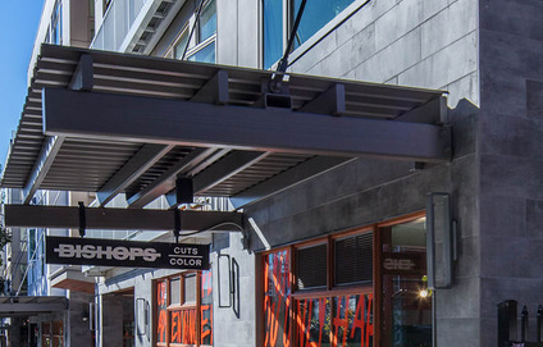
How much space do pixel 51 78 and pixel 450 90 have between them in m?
3.07

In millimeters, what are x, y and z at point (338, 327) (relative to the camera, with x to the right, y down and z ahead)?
(689, 1574, 9299)

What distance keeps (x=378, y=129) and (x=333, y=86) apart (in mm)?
530

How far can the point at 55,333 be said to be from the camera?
121ft

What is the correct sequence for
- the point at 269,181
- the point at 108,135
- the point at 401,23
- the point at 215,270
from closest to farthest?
the point at 108,135 → the point at 401,23 → the point at 269,181 → the point at 215,270

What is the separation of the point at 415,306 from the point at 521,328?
1979 mm

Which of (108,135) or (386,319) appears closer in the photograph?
(108,135)

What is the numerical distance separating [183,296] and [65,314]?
16708 mm

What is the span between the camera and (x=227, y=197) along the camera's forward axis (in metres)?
12.4

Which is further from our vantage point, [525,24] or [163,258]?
[163,258]

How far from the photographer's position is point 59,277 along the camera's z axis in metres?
25.7

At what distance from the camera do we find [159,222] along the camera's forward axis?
1113 cm

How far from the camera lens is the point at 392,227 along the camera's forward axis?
27.3ft

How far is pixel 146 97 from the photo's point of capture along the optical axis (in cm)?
662

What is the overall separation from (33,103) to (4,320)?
61558mm

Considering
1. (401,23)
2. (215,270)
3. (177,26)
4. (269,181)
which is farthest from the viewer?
(177,26)

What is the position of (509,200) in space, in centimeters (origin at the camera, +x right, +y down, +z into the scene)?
(179, 20, 677)

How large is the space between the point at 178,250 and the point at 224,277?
203 cm

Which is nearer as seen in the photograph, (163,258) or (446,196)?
(446,196)

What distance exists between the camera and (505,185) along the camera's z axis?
6.78 metres

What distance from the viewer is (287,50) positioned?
6.90 meters

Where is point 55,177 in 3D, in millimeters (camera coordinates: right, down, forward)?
(-2377, 41, 10086)

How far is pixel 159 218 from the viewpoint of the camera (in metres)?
11.1
